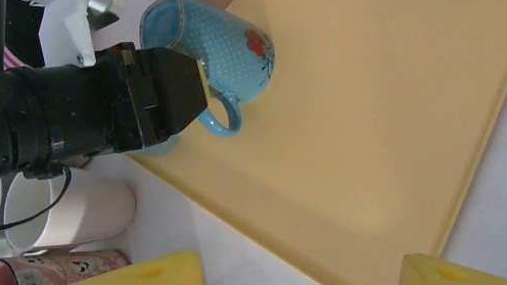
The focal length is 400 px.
Checking alignment with the mug near (234, 51): does the arm go left or right?
A. right
B. left
-> B
Forward distance along the approach axis, fingertips to the mug near (234, 51)?
A. 535 mm
B. 126 mm
C. 260 mm
-> C
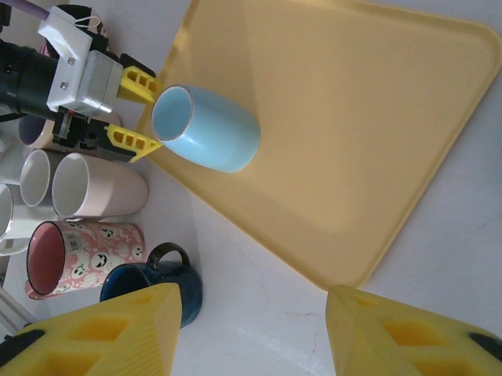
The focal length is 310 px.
Checking alignment with the handle near (162, 248): does the arm go left or right?
A. left
B. right
-> A
Forward distance along the approach axis, fingertips to the mug near (206, 128)?
A. 226 mm
B. 121 mm
-> A
